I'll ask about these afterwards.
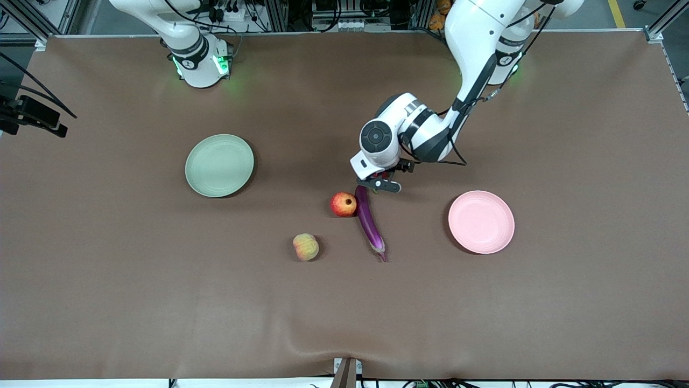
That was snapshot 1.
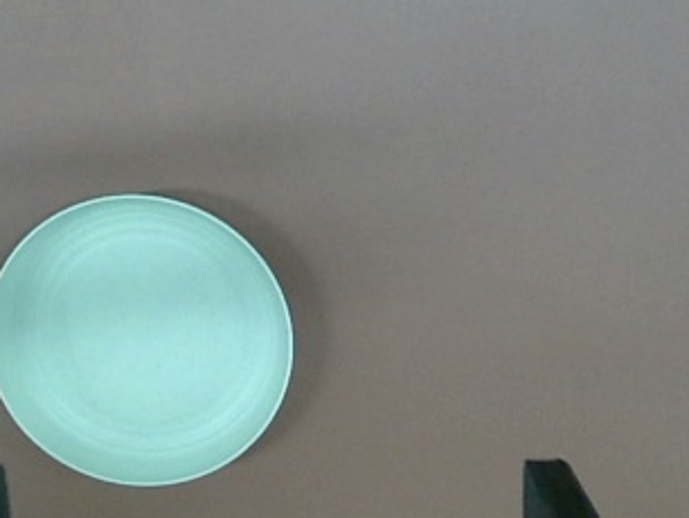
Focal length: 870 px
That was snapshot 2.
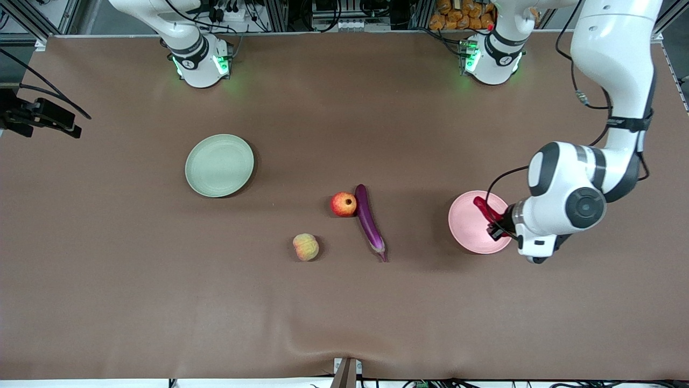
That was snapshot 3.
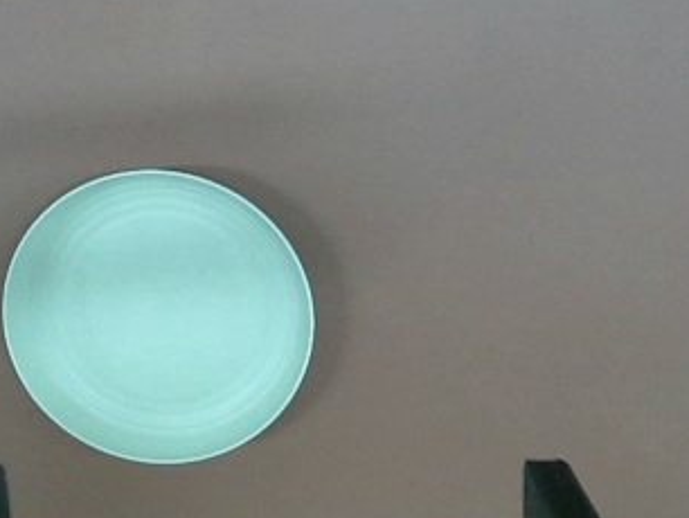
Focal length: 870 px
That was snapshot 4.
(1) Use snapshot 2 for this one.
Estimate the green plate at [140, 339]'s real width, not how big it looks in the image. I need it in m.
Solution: 0.226 metres
